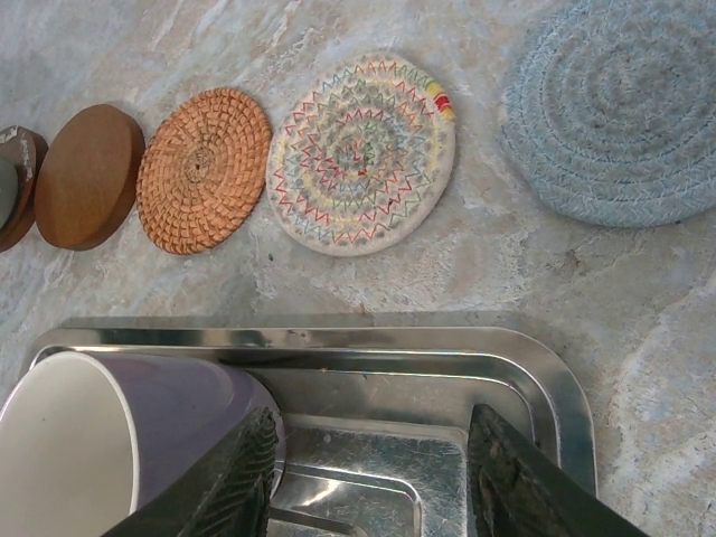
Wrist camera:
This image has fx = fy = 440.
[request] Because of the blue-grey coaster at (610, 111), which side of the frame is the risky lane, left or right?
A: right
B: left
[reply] A
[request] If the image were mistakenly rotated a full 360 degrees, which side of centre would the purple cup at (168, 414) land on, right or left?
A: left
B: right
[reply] A
